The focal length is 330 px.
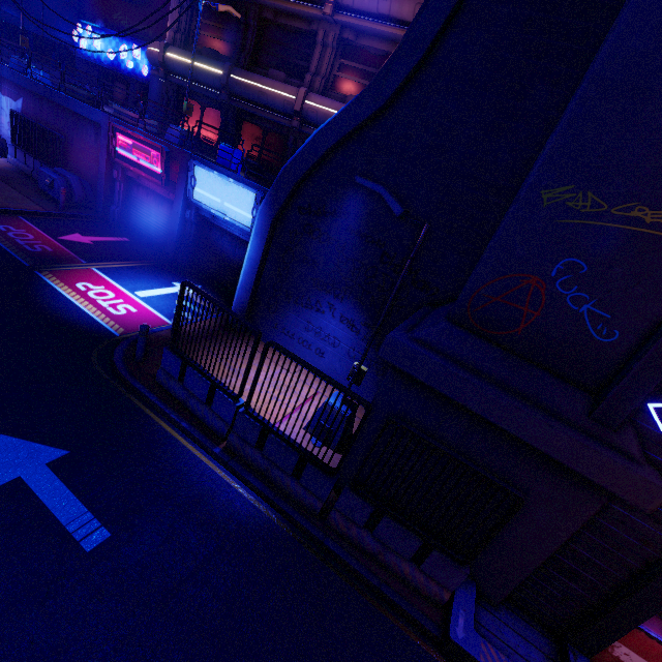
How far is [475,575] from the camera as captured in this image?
641 cm

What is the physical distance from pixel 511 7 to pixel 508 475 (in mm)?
9302

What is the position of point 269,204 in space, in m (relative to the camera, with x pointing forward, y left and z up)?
(10.14, 1.89, 3.88)

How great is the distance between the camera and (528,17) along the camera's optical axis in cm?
680

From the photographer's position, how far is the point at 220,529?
6.02 meters

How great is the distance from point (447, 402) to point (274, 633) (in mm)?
4487

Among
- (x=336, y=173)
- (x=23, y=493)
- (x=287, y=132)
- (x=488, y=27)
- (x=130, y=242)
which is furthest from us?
(x=287, y=132)

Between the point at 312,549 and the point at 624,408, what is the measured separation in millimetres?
5736

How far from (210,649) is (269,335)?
830cm

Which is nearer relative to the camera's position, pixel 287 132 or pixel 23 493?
pixel 23 493

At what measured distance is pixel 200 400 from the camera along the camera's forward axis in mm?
7750

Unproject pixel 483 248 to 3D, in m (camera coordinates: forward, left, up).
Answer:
(8.10, -3.73, 2.01)

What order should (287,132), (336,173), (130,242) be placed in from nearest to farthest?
(336,173)
(130,242)
(287,132)

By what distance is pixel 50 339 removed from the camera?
8531 mm

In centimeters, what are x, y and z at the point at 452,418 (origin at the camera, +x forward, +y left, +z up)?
(591, -217, -156)

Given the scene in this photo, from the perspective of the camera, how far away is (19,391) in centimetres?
694

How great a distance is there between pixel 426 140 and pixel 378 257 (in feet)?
9.98

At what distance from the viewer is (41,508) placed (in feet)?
17.4

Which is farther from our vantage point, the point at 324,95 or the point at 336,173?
the point at 324,95

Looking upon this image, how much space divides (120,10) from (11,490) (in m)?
43.1

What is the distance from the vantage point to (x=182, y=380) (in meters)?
8.06

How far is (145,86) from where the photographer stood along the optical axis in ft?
102

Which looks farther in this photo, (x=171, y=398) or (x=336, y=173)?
(x=336, y=173)
